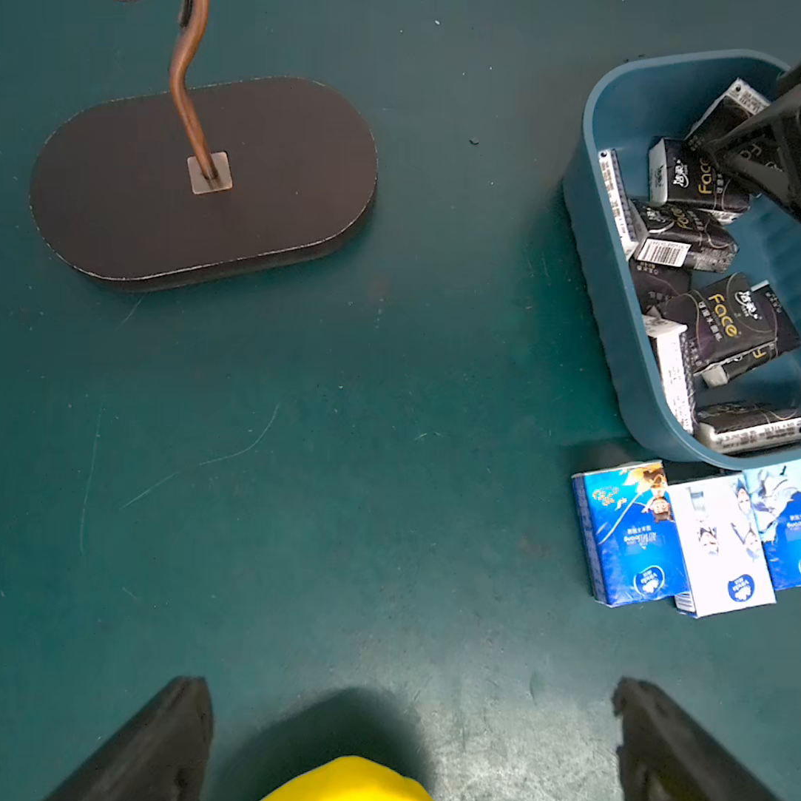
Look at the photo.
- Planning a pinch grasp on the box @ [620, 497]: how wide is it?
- 5.4cm
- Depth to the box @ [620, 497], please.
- 29.7cm
